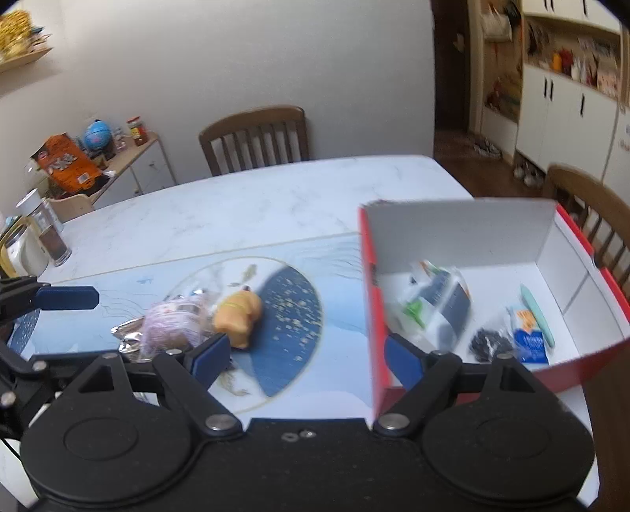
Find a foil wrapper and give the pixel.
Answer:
(127,334)

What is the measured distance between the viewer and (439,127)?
2.577 m

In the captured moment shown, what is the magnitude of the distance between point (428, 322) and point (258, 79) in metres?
1.184

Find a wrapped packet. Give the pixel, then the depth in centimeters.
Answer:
(437, 303), 27.3 centimeters

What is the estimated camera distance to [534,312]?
0.275m

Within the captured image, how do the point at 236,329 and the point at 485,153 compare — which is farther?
the point at 485,153

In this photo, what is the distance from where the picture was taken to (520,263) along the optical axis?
354 mm

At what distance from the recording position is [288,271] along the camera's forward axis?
1.366 feet

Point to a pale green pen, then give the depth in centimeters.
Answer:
(536, 315), 27.3 centimeters

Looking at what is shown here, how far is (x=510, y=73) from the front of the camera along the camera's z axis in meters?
1.668

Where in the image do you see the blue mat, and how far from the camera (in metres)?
[295,323], 0.351 metres

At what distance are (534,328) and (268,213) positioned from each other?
0.464 meters

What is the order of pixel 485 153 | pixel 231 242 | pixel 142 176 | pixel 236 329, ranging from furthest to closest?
pixel 485 153, pixel 142 176, pixel 231 242, pixel 236 329

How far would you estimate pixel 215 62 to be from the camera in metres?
0.954

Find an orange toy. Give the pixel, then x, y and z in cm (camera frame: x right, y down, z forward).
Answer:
(238, 315), at (-7.7, 4.7, 31.2)

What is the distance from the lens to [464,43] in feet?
6.279

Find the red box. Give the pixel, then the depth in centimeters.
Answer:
(372, 299), 22.6 centimeters

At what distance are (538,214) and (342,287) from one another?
28.8 cm

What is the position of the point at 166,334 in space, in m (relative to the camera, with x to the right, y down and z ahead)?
(-0.146, 0.065, 0.274)

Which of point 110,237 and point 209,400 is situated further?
point 110,237

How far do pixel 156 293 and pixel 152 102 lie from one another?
1106 millimetres

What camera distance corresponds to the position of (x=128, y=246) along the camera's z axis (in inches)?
21.12

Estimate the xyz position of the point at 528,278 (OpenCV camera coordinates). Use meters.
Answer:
(0.314, 0.009, 0.335)
